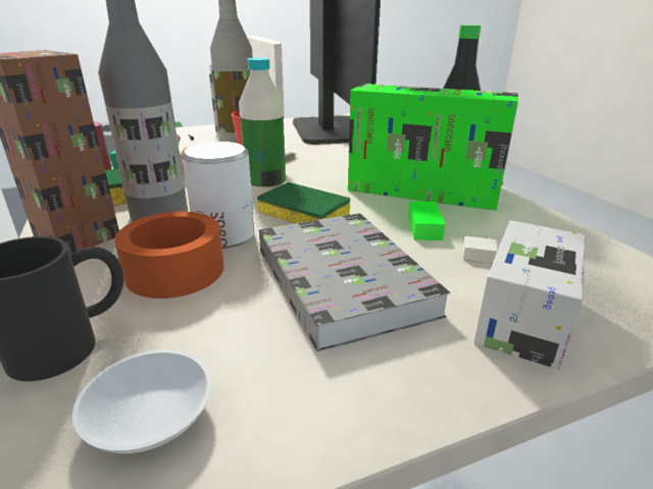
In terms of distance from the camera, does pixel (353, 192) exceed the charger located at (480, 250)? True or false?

True.

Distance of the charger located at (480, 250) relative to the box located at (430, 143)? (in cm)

Around 19.5 cm.

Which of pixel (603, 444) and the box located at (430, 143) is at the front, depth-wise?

The box located at (430, 143).

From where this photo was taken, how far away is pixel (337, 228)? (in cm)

Around 51.8 cm.

